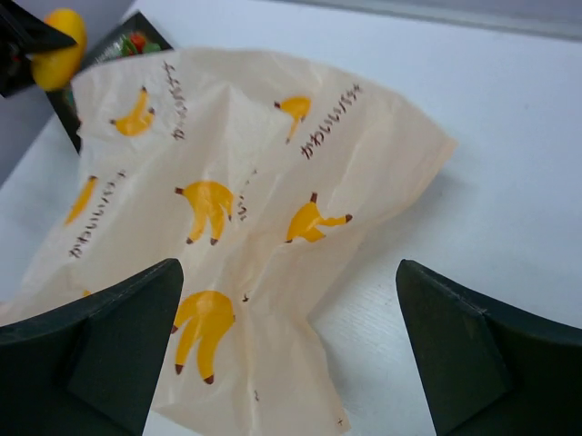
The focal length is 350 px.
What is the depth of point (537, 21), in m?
0.390
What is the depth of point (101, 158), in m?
0.314
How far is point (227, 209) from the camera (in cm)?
30.0
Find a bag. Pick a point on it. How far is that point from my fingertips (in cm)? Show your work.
Where the fingertips would meet: pixel (287, 270), depth ≈ 14.9 cm
Bag: pixel (249, 167), depth ≈ 30.2 cm
Ahead = object depth - fingertip depth = 30.2 - 14.9 = 15.3 cm
Right of the fingertips ≈ -3.3 cm
Down from the fingertips ≈ -6.7 cm
Total distance = √(ahead² + right² + down²) = √(15.3² + (-3.3)² + (-6.7)²) = 17.0 cm
